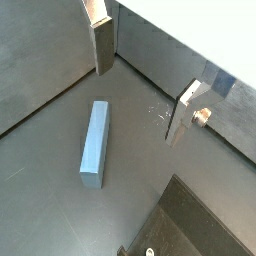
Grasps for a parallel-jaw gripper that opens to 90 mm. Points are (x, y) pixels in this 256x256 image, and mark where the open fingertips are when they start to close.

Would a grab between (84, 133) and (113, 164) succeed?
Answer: Yes

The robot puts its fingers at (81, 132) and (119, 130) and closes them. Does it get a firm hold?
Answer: Yes

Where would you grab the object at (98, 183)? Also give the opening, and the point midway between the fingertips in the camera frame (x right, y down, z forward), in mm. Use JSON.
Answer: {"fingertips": [[73, 156], [121, 139]], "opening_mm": 81, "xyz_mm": [-44, 23, 259]}

